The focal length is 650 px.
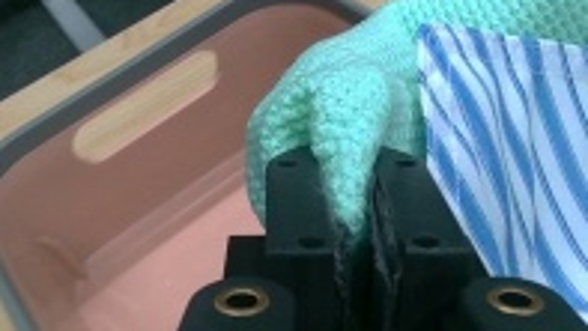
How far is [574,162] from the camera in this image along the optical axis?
0.129 m

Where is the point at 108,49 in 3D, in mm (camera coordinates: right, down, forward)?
(-131, -82, 463)

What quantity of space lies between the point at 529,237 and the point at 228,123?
247 millimetres

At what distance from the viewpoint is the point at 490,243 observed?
115 mm

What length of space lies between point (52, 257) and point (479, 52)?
9.75 inches

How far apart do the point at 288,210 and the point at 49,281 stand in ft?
0.800

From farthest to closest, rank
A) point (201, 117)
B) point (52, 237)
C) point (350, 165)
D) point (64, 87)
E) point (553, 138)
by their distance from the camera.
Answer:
point (64, 87), point (201, 117), point (52, 237), point (553, 138), point (350, 165)

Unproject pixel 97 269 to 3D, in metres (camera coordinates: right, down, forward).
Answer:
(-0.102, 0.055, 0.333)

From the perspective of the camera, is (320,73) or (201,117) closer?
(320,73)

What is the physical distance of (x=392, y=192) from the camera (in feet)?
0.305

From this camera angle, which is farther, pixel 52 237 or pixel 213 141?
pixel 213 141

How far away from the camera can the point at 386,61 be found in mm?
127

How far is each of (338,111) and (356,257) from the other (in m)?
0.025

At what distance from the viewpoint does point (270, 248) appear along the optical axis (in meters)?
0.082

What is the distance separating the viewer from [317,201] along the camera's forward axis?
0.093 meters

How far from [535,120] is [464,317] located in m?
0.071

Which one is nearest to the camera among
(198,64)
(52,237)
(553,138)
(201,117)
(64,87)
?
(553,138)

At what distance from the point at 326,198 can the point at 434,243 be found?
0.021m

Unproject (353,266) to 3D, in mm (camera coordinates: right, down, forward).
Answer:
(9, 15, 94)

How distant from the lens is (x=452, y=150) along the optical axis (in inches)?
4.69

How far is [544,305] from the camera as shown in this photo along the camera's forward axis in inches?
2.86

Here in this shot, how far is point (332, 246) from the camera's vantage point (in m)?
0.083

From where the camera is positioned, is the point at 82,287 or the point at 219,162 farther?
the point at 219,162
